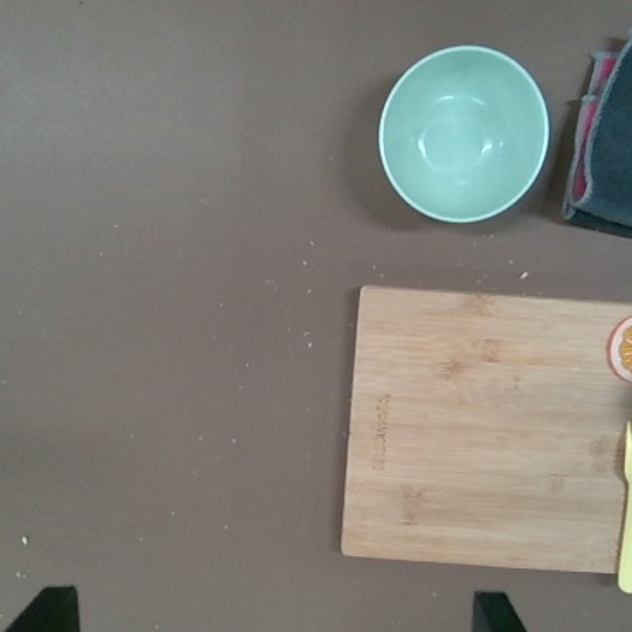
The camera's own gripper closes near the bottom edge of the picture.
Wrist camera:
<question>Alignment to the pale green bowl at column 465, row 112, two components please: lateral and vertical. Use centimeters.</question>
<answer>Adjust 12 cm to the right and 21 cm up.</answer>
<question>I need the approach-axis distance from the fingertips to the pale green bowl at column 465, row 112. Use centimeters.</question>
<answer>Roughly 36 cm ahead of the tips.</answer>
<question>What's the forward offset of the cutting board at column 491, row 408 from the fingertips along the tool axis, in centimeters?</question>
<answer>39 cm along the approach axis.</answer>
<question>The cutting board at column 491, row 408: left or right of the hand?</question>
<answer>Right!</answer>
